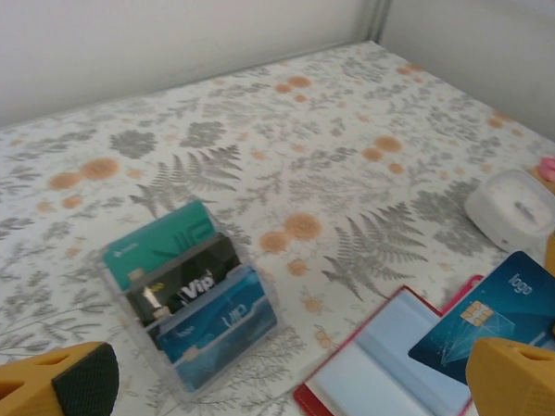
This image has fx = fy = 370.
(1) do i go right to grab the blue credit card at (496, 315)? Answer yes or no.
Solution: yes
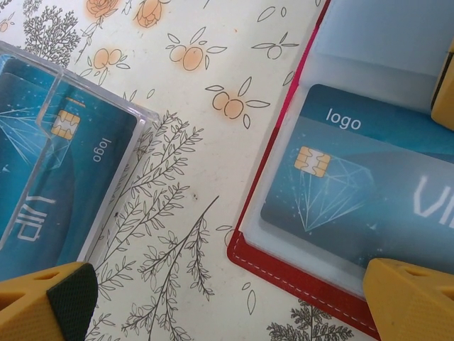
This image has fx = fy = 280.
(2) do i go right to grab the open card holder at (284, 273)? Answer yes or no.
Solution: yes
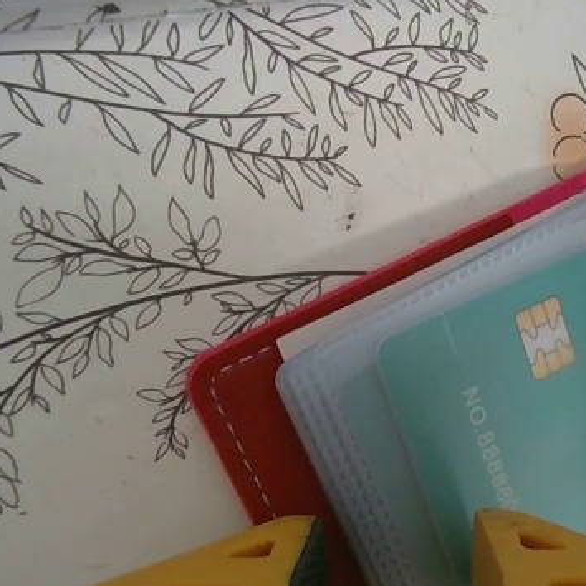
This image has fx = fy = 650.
(3) do i go right to grab the teal credit card at (557, 401)? Answer yes or no.
Solution: yes
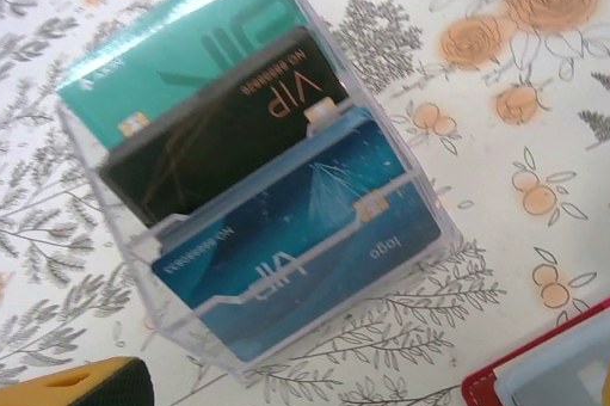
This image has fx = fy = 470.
(4) do i go right to grab the teal card at (193, 49)? Answer yes or no.
Solution: no
